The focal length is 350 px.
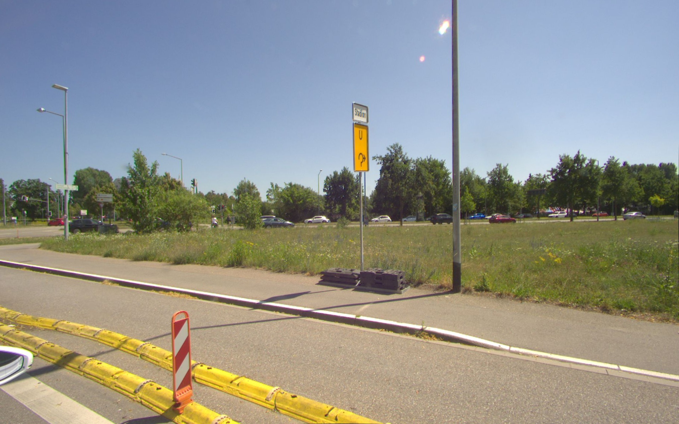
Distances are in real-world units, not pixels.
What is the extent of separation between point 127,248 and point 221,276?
7.00m

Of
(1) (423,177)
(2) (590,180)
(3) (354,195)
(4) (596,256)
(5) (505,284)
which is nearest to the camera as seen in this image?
(5) (505,284)

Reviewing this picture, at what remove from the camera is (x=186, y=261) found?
10.7m

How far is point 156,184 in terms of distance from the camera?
25.6 m

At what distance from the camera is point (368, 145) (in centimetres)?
712

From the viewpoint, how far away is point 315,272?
8315 mm

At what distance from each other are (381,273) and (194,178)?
42.0 meters

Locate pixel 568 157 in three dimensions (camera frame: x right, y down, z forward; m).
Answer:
(36.07, -9.26, 54.84)

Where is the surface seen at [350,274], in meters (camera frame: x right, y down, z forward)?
(0.23, 1.08, 7.03)

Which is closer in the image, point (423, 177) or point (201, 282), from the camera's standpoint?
point (201, 282)

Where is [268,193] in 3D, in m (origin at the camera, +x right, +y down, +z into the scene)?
(-14.62, -4.86, 70.76)

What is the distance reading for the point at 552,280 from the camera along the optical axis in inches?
269

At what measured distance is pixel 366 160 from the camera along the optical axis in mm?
7210

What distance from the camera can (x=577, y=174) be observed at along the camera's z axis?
2091 inches

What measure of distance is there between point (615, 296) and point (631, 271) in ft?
6.11

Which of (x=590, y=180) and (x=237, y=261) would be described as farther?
(x=590, y=180)

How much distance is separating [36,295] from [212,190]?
5495 cm

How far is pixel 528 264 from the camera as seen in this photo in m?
9.58

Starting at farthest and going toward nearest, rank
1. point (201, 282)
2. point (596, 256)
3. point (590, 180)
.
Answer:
point (590, 180), point (596, 256), point (201, 282)

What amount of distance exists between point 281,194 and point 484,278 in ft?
214

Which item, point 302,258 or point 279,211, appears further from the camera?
point 279,211

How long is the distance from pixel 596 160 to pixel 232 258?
59754 millimetres

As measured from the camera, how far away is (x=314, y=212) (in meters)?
74.7
